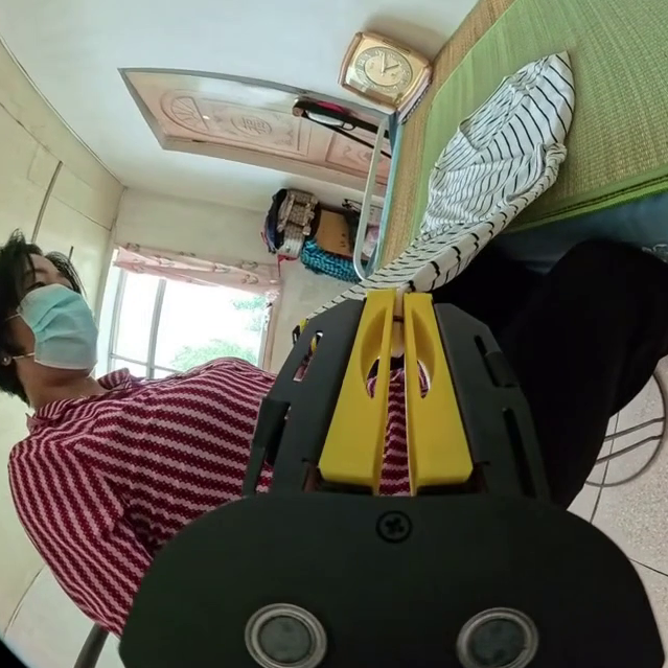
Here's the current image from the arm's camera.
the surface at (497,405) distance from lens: 68 mm
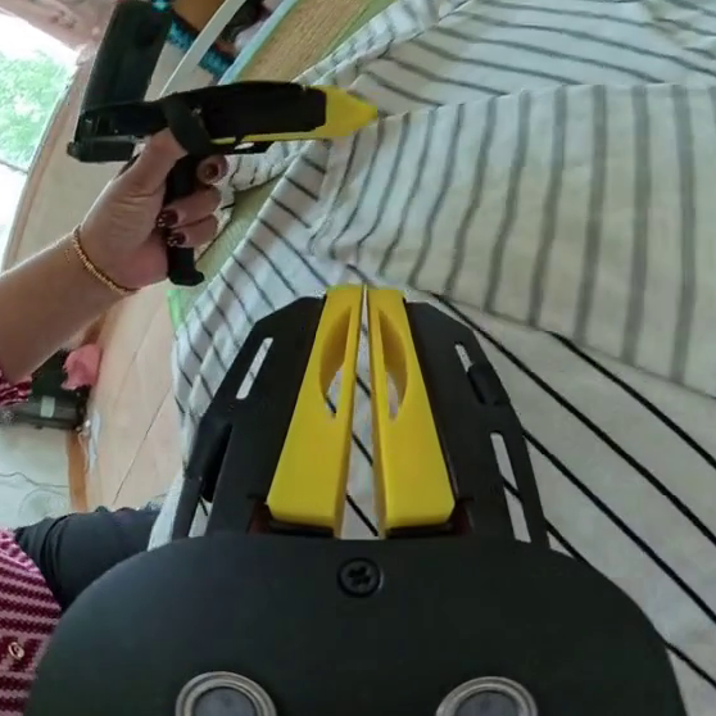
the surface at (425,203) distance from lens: 195 mm
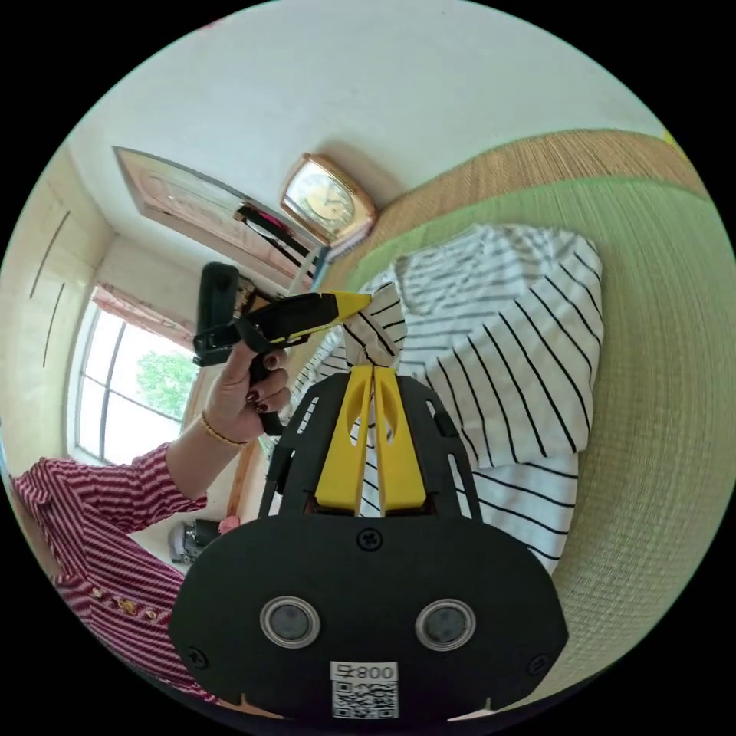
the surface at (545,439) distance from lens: 134 mm
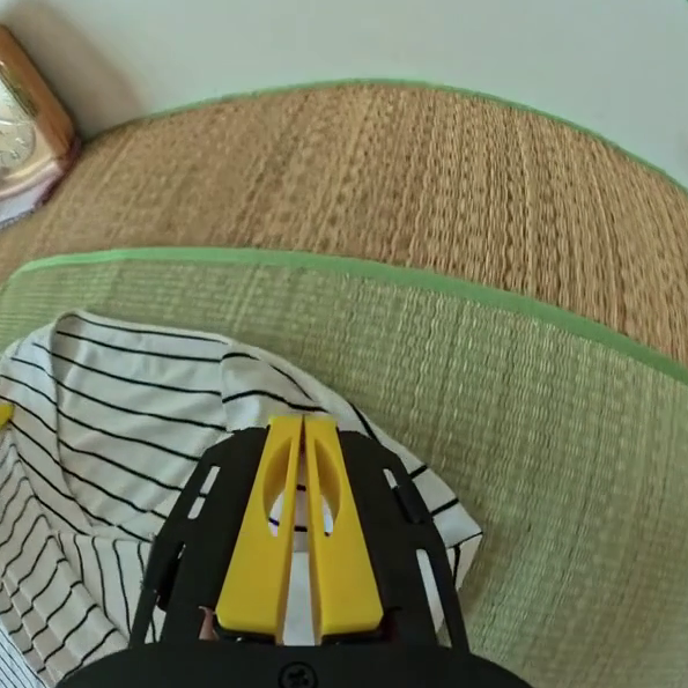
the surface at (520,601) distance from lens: 124 mm
